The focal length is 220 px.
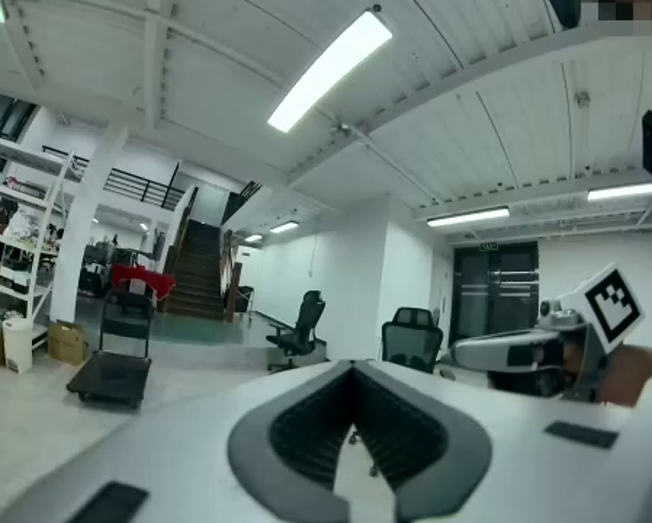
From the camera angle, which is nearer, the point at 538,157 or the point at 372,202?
the point at 538,157

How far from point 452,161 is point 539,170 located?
3.551 ft

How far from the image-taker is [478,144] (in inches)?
68.51

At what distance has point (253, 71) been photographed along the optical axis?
153.2cm

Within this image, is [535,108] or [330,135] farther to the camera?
[330,135]

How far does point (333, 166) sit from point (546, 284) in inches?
165.16

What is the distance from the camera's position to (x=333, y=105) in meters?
1.797

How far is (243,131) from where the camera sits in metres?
2.369

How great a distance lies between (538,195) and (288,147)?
10.568ft

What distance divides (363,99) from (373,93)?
11.6 cm

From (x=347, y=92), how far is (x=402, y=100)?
484 mm

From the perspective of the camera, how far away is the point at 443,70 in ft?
3.718

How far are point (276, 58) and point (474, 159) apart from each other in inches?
87.03

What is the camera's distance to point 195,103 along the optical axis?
6.466ft

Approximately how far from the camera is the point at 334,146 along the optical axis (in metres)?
2.291

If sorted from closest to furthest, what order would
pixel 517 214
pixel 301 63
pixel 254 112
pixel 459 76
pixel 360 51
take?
1. pixel 360 51
2. pixel 459 76
3. pixel 301 63
4. pixel 254 112
5. pixel 517 214

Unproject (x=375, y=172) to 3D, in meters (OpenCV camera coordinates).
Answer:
(0.631, -1.180, 2.698)

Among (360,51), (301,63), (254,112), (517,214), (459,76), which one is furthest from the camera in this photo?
(517,214)

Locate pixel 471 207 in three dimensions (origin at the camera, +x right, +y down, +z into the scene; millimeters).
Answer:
(2094, -794, 2713)

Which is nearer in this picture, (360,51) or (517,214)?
(360,51)

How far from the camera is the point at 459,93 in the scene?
1178 millimetres

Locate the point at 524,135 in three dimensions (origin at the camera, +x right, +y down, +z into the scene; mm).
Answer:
(1842, -1196, 1386)

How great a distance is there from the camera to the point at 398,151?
224.2 cm
